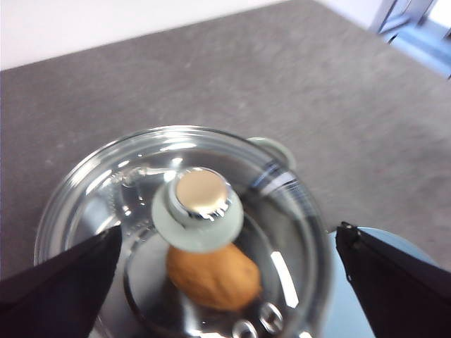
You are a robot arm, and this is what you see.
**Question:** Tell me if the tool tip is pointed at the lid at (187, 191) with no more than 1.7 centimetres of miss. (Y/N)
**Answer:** N

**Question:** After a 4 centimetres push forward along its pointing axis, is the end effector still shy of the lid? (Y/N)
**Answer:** Y

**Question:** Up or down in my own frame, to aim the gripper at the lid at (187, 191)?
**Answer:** down

